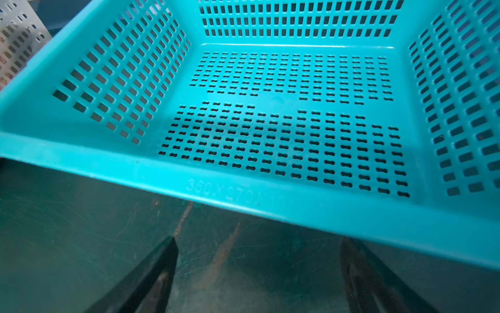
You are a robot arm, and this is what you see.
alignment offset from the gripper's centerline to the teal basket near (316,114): Right: 0.075 m; up: 0.030 m.
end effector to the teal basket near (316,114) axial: 0.126 m.
